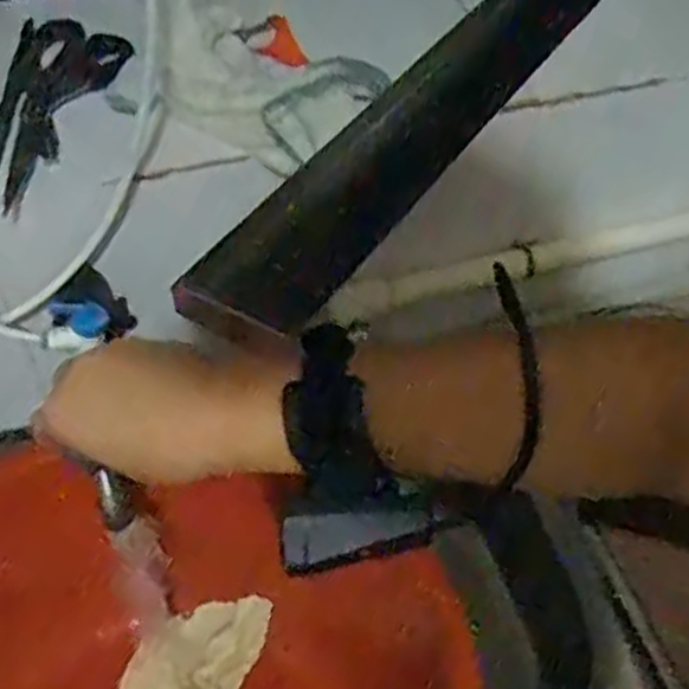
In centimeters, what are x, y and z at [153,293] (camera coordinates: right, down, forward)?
(-13.9, -3.8, 63.0)

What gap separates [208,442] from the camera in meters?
0.392

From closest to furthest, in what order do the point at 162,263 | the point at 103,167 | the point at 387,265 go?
the point at 103,167 < the point at 162,263 < the point at 387,265

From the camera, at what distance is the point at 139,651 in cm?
61.0

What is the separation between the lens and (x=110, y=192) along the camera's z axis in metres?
0.552

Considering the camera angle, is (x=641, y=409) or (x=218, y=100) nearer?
(x=218, y=100)

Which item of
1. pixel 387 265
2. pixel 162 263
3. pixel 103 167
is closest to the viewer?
pixel 103 167

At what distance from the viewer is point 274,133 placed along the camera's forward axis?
1.879 ft

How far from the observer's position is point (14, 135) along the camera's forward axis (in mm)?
579

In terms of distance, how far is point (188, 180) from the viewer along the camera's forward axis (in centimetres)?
58.4

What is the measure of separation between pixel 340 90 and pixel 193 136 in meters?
0.105

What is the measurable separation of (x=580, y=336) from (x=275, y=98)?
0.340 meters

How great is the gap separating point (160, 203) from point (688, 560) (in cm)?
46.3

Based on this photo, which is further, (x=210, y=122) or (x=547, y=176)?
(x=547, y=176)

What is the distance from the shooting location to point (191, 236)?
0.606 m

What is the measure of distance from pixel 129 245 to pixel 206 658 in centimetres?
30.4

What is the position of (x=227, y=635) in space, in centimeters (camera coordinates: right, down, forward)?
(-8.6, 21.5, 63.2)

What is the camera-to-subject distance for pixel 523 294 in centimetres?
72.4

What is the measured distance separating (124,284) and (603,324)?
1.301ft

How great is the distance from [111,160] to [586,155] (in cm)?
37.0

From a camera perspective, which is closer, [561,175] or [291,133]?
[291,133]

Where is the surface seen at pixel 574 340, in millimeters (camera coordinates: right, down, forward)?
(204, -4, 737)

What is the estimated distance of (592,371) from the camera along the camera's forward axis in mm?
743
